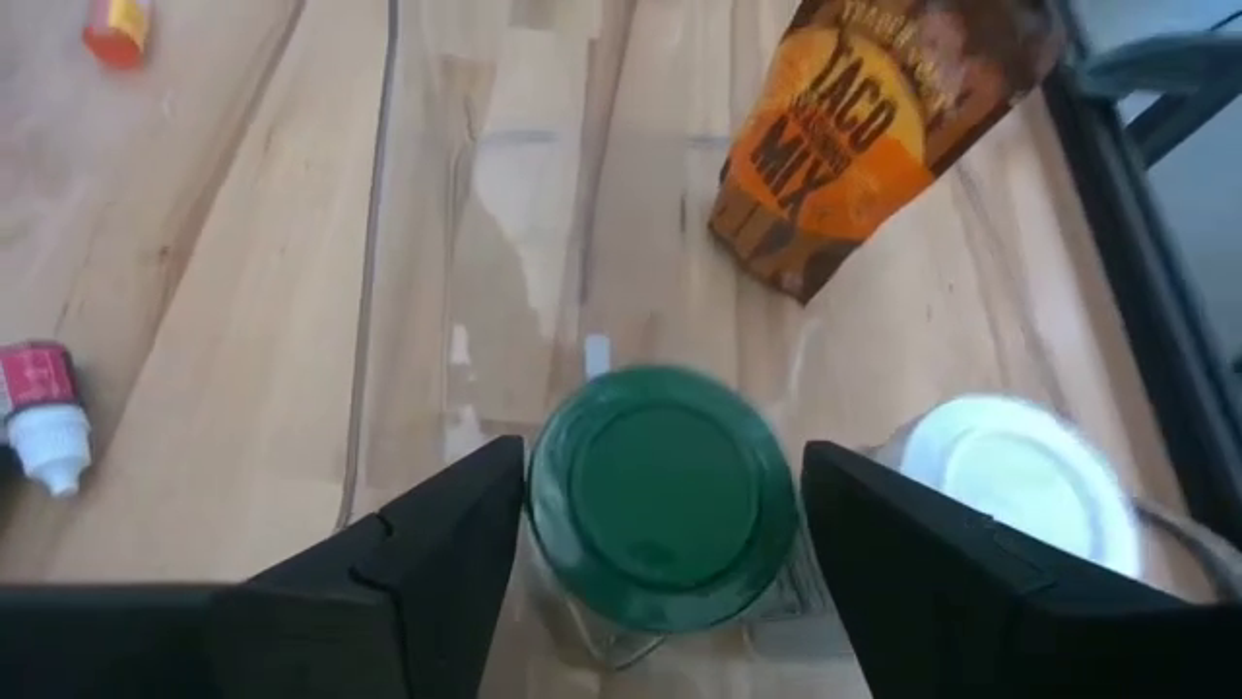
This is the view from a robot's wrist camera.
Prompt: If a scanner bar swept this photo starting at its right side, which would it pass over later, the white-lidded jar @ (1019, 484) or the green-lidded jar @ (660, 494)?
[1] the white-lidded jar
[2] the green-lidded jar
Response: 2

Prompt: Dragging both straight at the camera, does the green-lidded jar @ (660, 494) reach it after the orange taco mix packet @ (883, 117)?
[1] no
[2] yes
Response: 1

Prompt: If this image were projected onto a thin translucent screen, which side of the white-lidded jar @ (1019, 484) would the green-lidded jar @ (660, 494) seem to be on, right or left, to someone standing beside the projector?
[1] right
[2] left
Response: 2

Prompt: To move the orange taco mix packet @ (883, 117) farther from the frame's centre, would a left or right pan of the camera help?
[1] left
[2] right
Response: 1

